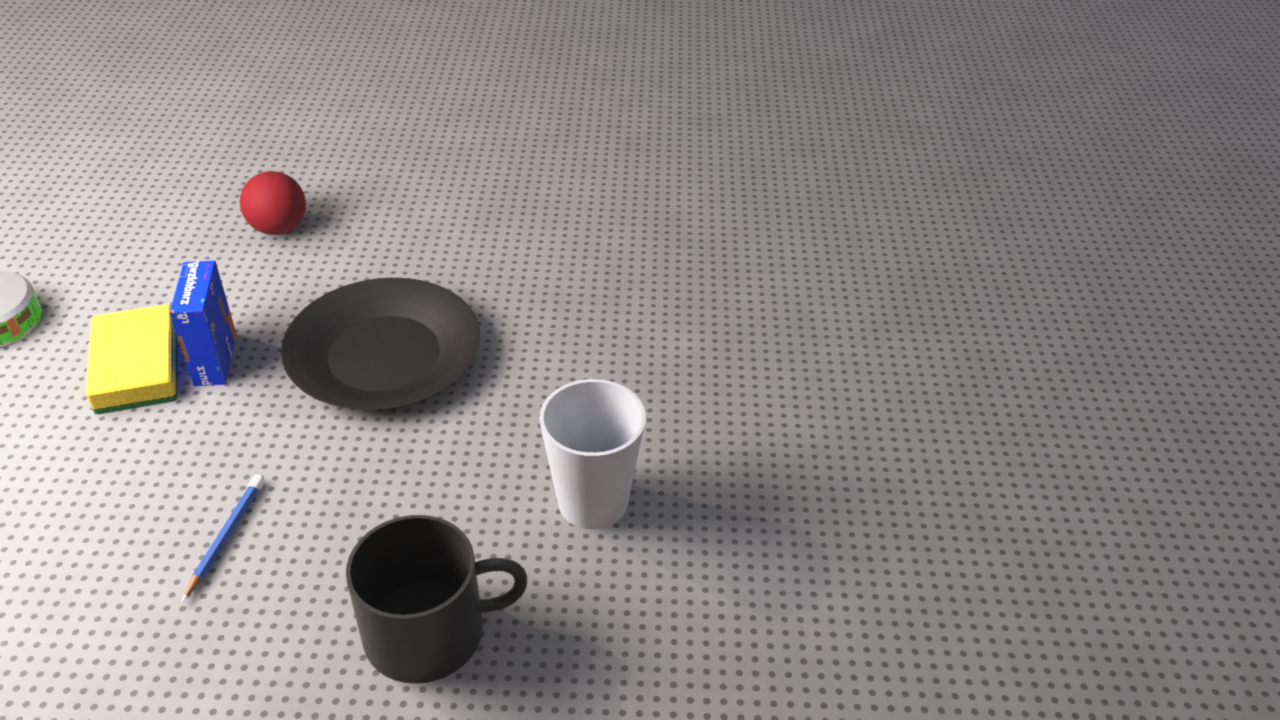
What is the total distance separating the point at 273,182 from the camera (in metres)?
1.196

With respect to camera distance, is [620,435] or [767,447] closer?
[620,435]

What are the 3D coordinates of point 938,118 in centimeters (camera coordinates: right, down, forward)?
(36.9, -29.8, 144.0)

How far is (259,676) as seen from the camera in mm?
856

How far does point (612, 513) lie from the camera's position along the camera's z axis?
952 mm

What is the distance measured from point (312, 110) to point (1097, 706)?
1.081 meters

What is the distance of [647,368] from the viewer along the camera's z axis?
1103 millimetres

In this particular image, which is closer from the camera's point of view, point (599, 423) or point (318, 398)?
point (599, 423)

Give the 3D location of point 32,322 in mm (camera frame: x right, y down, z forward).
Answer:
(-580, -36, 1113)

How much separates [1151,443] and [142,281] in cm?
98.3

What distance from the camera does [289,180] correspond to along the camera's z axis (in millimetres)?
1210

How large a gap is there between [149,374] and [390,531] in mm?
331

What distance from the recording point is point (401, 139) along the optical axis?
1377 mm

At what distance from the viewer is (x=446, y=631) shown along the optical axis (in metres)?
0.824

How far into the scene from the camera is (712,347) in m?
1.127

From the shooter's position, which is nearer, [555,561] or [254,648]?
[254,648]

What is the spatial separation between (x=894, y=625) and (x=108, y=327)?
2.474 ft
